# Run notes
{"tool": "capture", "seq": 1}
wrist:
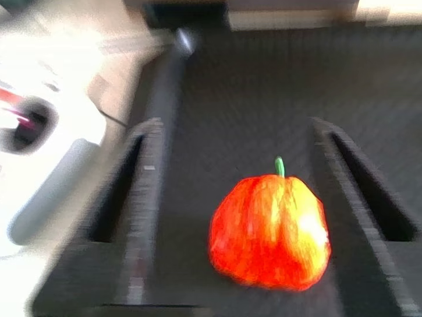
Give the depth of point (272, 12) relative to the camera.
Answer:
43.3 cm
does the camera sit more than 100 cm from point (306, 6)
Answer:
no
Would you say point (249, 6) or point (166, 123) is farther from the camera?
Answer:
point (249, 6)
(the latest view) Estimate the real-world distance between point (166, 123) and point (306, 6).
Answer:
22.6 cm
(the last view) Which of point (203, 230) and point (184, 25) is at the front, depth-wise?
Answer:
point (203, 230)
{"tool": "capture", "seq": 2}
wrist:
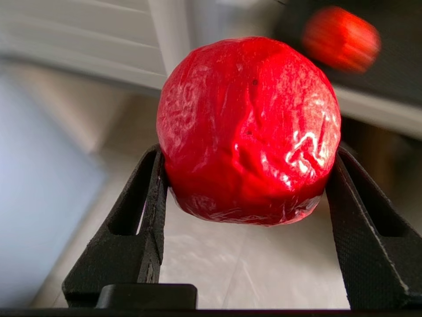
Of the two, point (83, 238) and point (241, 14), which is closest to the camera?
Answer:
point (241, 14)
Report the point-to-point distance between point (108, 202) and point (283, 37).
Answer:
109.0 cm
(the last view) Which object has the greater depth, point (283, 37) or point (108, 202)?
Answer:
point (108, 202)
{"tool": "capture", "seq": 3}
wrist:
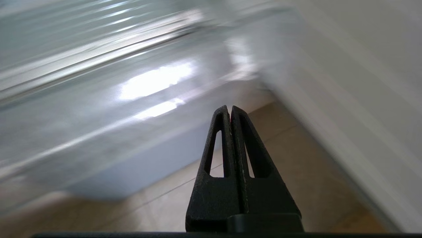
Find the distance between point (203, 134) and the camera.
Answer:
94.8 cm
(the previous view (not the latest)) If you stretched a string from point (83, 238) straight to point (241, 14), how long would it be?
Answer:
107.3 cm
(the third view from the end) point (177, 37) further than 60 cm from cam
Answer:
no
